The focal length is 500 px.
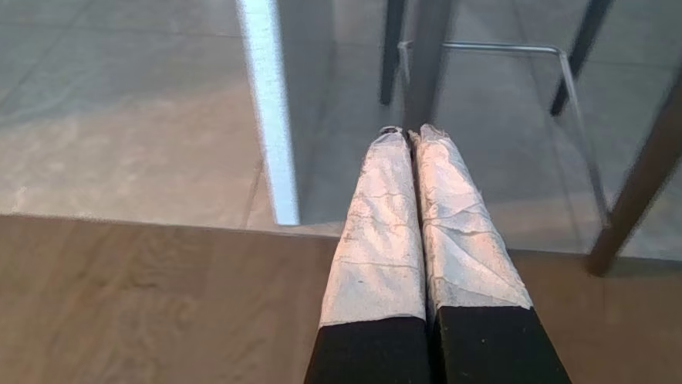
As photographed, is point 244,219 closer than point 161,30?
Yes

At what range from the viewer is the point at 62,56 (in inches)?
48.47

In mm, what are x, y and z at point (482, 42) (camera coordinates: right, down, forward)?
(374, -395, 1294)

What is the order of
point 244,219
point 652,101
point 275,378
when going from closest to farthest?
point 275,378 → point 244,219 → point 652,101

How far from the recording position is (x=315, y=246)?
878mm

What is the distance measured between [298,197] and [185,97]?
44.2 centimetres

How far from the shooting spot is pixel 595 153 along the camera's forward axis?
40.47 inches

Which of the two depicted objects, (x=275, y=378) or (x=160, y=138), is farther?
(x=160, y=138)

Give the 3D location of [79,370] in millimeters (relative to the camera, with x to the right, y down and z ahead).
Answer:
(-373, 255, 743)

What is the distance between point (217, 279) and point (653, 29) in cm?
132.0

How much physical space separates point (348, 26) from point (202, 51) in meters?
0.38

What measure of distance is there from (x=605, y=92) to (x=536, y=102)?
0.18 metres

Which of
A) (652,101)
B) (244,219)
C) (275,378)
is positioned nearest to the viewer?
(275,378)

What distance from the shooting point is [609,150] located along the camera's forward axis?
1034 millimetres

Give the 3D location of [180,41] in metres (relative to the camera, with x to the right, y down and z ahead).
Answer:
(-0.407, -0.383, 1.282)

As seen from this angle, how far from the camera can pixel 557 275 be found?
84.1 centimetres

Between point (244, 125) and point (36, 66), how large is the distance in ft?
1.82

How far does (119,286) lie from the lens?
2.713ft

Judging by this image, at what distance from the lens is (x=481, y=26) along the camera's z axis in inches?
52.60

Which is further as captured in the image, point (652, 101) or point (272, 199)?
point (652, 101)

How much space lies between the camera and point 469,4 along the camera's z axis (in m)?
1.42

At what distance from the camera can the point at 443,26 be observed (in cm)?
51.8

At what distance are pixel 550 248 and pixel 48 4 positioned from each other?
1423 millimetres
